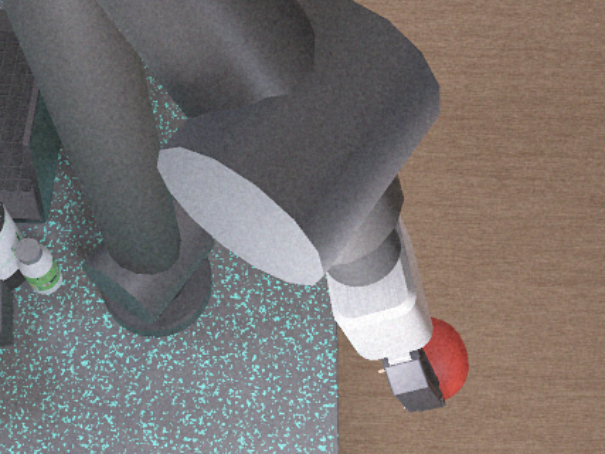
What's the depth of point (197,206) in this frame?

The camera is 0.47 m from point (197,206).

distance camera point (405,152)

Maybe 0.46 m.

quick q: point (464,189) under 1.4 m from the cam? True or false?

False.

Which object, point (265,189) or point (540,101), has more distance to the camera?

Point (540,101), it's more distant.

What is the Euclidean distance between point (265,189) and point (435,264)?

roughly 1.73 m

